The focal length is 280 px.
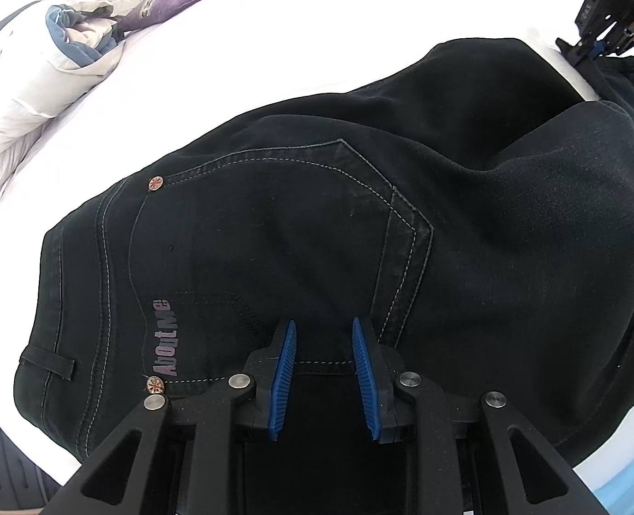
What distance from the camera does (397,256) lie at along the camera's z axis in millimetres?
124

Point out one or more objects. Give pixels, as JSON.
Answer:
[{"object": "crumpled grey-blue duvet", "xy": [78, 45]}]

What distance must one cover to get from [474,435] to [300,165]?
0.138 meters

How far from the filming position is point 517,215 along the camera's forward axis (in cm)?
11.0

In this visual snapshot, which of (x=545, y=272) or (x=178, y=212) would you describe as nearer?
(x=545, y=272)

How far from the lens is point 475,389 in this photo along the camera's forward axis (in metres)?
0.101

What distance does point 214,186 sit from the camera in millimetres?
147

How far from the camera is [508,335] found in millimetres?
105

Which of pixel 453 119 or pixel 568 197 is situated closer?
pixel 568 197

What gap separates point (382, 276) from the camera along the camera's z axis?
12.5cm

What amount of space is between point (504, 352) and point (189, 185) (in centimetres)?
18.7

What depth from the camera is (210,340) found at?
0.423 feet

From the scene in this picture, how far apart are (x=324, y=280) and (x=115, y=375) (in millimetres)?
136

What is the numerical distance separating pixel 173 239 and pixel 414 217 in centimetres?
12.6

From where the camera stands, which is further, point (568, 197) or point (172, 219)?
point (172, 219)

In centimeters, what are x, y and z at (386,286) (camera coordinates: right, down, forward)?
(3.1, 1.3, 12.4)

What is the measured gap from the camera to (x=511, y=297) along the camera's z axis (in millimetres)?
108

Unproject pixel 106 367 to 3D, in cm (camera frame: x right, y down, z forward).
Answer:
(-12.7, 6.5, 12.7)
